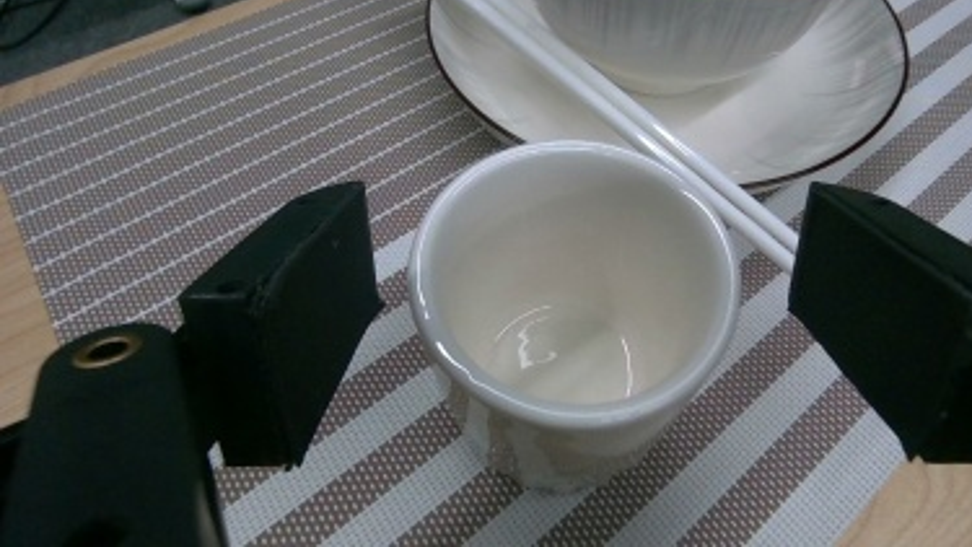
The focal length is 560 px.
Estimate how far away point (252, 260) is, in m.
0.07
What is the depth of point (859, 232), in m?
0.09
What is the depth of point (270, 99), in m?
0.23
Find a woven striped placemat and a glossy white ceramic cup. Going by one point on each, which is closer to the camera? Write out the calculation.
Woven striped placemat: pixel (167, 172), depth ≈ 20.9 cm
Glossy white ceramic cup: pixel (571, 314), depth ≈ 17.9 cm
Compare the depths: 17.9 < 20.9
Closer to the camera: glossy white ceramic cup
